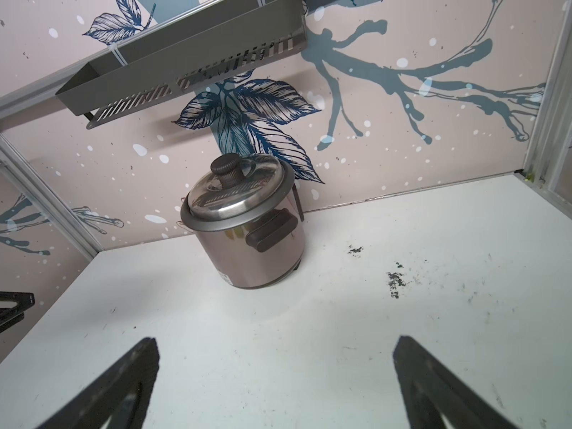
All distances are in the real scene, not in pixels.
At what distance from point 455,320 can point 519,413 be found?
3.83 inches

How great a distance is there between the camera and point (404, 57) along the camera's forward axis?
446 millimetres

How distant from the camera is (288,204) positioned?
14.95 inches

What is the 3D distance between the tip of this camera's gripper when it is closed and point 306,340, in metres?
0.301

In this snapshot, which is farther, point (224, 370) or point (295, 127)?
point (295, 127)

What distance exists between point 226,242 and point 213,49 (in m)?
0.250

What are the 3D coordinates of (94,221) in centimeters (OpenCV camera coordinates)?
(-60.2, 1.9, 72.8)

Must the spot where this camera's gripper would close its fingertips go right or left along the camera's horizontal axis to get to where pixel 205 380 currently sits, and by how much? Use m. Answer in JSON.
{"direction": "left", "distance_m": 0.119}

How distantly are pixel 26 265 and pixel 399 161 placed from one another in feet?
3.223

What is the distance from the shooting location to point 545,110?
0.461 meters

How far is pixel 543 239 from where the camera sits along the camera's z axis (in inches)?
15.29

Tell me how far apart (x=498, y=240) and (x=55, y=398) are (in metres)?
0.786

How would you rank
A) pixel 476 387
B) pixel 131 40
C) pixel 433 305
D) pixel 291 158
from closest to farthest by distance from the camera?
pixel 476 387
pixel 433 305
pixel 131 40
pixel 291 158

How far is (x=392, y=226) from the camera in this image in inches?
19.38

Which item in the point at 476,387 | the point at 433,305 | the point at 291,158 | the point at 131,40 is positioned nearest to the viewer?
the point at 476,387

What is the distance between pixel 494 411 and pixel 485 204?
1.718 ft

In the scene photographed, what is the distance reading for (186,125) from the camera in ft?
1.805

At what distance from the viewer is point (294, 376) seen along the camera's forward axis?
0.333 m

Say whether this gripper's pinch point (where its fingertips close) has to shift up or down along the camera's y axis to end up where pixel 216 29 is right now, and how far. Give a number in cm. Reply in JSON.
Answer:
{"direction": "up", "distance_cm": 27.0}

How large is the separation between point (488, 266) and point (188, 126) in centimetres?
62.3

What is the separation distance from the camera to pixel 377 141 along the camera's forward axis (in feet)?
1.752

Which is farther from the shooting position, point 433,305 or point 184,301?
point 184,301

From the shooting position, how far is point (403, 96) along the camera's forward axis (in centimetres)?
48.2

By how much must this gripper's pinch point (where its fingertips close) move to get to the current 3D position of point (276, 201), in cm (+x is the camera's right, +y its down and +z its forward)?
(-1.2, -6.8, 26.4)

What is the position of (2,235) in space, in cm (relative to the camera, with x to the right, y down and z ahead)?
(-71.6, 4.9, 57.7)

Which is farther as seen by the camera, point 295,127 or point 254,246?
point 295,127

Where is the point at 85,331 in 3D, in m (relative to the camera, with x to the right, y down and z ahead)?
(-0.433, 0.235, 0.502)
